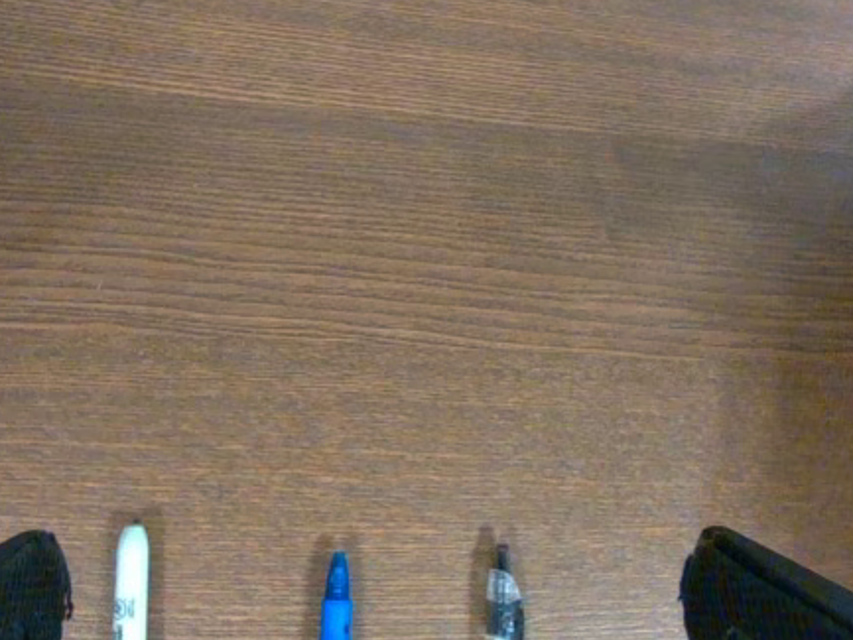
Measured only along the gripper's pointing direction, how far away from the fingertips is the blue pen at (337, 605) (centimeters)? about 9.4 centimeters
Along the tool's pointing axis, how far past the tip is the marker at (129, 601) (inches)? about 3.6 inches
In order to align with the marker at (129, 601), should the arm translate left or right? left
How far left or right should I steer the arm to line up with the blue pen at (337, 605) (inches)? left: 0.7 inches
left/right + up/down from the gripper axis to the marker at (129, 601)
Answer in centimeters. left: 9.2 centimeters, then down: 11.3 centimeters
